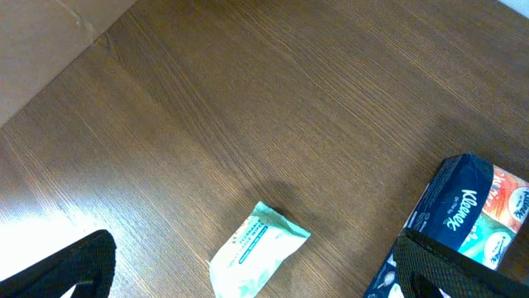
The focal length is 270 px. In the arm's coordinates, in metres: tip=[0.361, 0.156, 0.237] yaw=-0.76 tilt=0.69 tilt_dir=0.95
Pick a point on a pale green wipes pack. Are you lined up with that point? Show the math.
Pale green wipes pack: at (269, 237)
Going straight down, the gripper lands at: (284, 222)
Error right in the image ~ -0.016 m
Error up in the image ~ -0.015 m
Image right, in the arm's axes = (cos(yaw), sin(yaw)) = (cos(-0.76), sin(-0.76)) = (0.725, -0.689)
Image up, in the arm's axes = (-sin(yaw), cos(yaw)) = (0.689, 0.725)
Move = error right * image right + error up * image up = -0.016 * (0.725, -0.689) + (-0.015) * (0.689, 0.725) = (-0.022, 0.000) m
Target = tip + move = (0.361, 0.156) + (-0.022, 0.000) = (0.339, 0.156) m
Length of the move = sqrt((-0.022)**2 + 0.000**2) = 0.022 m
Lined up (within 0.02 m)? 0.022 >= 0.02, so no
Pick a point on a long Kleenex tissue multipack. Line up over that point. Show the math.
Long Kleenex tissue multipack: at (469, 213)
Going straight down, the gripper lands at: (284, 222)
Error right in the image ~ 0.180 m
Error up in the image ~ 0.011 m
Image right, in the arm's axes = (cos(yaw), sin(yaw)) = (cos(-0.76), sin(-0.76)) = (0.725, -0.689)
Image up, in the arm's axes = (-sin(yaw), cos(yaw)) = (0.689, 0.725)
Move = error right * image right + error up * image up = 0.180 * (0.725, -0.689) + 0.011 * (0.689, 0.725) = (0.138, -0.116) m
Target = tip + move = (0.361, 0.156) + (0.138, -0.116) = (0.499, 0.040) m
Length of the move = sqrt(0.138**2 + (-0.116)**2) = 0.180 m
Lined up to begin with (within 0.02 m)? 0.180 >= 0.02, so no
